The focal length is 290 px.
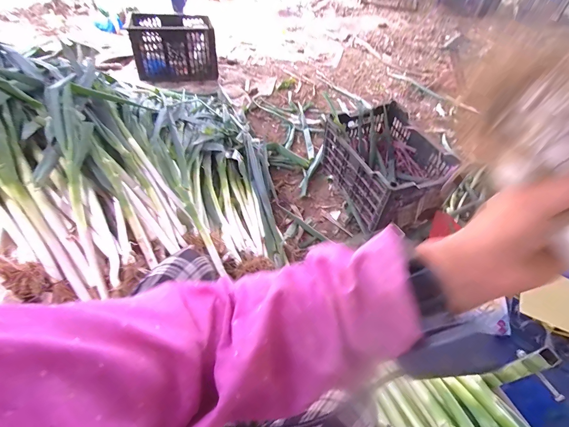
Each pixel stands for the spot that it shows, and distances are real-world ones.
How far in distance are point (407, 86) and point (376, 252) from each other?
196.5 cm

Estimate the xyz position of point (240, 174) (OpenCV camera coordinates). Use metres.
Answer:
(-0.174, -0.155, 1.169)

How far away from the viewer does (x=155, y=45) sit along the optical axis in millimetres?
1643

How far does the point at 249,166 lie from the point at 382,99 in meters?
1.058

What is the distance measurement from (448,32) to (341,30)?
0.832 meters

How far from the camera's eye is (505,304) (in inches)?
35.53

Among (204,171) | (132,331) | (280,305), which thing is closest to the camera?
(132,331)

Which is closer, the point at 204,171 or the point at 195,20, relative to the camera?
the point at 204,171

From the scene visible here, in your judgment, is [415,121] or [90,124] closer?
[90,124]

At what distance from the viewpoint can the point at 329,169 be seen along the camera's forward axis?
1356 millimetres

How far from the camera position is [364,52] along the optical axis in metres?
2.190

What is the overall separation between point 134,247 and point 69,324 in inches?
26.61

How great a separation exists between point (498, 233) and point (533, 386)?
2.915ft

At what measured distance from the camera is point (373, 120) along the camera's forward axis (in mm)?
1262

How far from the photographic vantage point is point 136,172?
3.013 ft

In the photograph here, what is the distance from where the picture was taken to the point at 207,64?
1723 millimetres

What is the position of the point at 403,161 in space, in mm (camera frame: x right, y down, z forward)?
(518, -226, 1287)

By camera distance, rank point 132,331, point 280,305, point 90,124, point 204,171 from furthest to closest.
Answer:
point 204,171, point 90,124, point 280,305, point 132,331

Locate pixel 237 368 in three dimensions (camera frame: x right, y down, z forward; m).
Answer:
(-0.034, 0.114, 0.216)

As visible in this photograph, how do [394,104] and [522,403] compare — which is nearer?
[522,403]

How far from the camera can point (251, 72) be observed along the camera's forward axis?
191.1 cm

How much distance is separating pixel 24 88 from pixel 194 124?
0.524 meters

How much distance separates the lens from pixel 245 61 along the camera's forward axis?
6.581 ft
